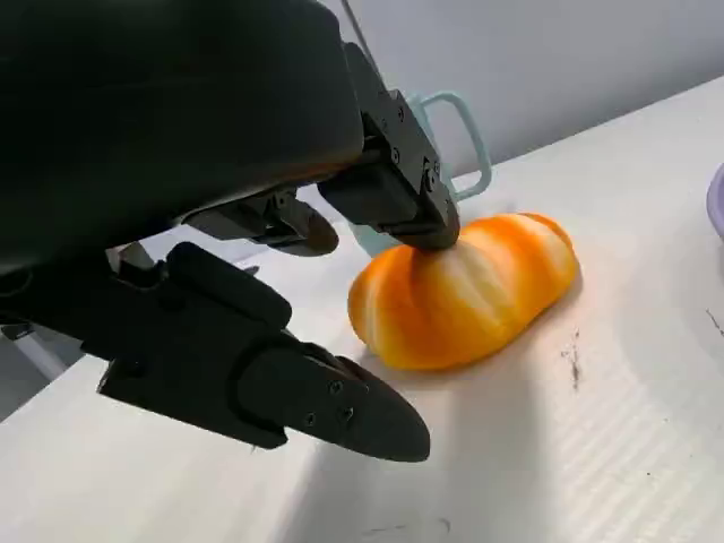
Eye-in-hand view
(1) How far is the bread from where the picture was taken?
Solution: The image puts the bread at a depth of 16.9 centimetres.
